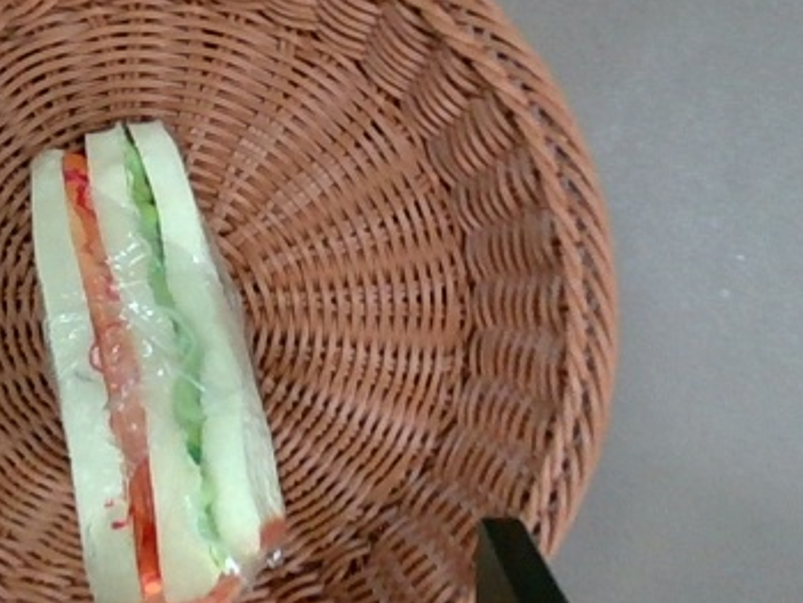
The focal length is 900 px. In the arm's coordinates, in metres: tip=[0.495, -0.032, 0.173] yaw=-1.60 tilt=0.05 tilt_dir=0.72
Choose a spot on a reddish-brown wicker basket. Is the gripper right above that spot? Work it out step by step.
Reddish-brown wicker basket: pixel (447, 169)
Going straight down, the gripper lands at: (251, 413)
Offset right in the picture ≈ 0.062 m
Offset up in the picture ≈ 0.061 m
Picture right, in the arm's axes = (cos(yaw), sin(yaw)) = (cos(-1.60), sin(-1.60)) = (-0.029, -1.000)
Picture up, in the arm's axes = (-sin(yaw), cos(yaw)) = (1.000, -0.029)
Move = offset right × picture right + offset up × picture up = 0.062 × (-0.029, -1.000) + 0.061 × (1.000, -0.029) = (0.059, -0.064) m
New position = tip + move = (0.495, -0.032) + (0.059, -0.064) = (0.554, -0.096) m
Length of the move = √(0.059² + (-0.064)²) = 0.087 m
Lined up (within 0.02 m)? 0.087 ≥ 0.02, so no
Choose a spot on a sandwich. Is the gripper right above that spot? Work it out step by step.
Sandwich: pixel (153, 390)
Going straight down, the gripper lands at: (251, 413)
Offset right in the picture ≈ -0.025 m
Offset up in the picture ≈ 0.007 m
Picture right, in the arm's axes = (cos(yaw), sin(yaw)) = (cos(-1.60), sin(-1.60)) = (-0.029, -1.000)
Picture up, in the arm's axes = (-sin(yaw), cos(yaw)) = (1.000, -0.029)
Move = offset right × picture right + offset up × picture up = -0.025 × (-0.029, -1.000) + 0.007 × (1.000, -0.029) = (0.008, 0.025) m
New position = tip + move = (0.495, -0.032) + (0.008, 0.025) = (0.503, -0.007) m
Length of the move = √(0.008² + 0.025²) = 0.026 m
Lined up (within 0.02 m)? 0.026 ≥ 0.02, so no
